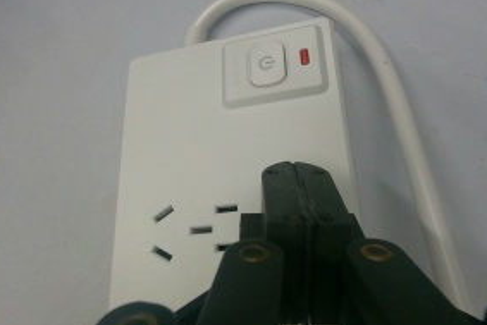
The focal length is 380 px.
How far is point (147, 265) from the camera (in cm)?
12.5
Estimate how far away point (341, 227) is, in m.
0.074
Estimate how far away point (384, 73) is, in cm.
13.9
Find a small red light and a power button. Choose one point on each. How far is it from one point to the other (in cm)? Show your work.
Small red light: at (303, 50), depth ≈ 13.3 cm
Power button: at (269, 73), depth ≈ 13.4 cm
Gap in the image plane ≈ 1.5 cm
Depth gap = 13.4 - 13.3 = 0.1 cm
Straight-line distance = √(gap in the image plane² + depth gap²) = √(1.5² + 0.1²) = 1.5 cm
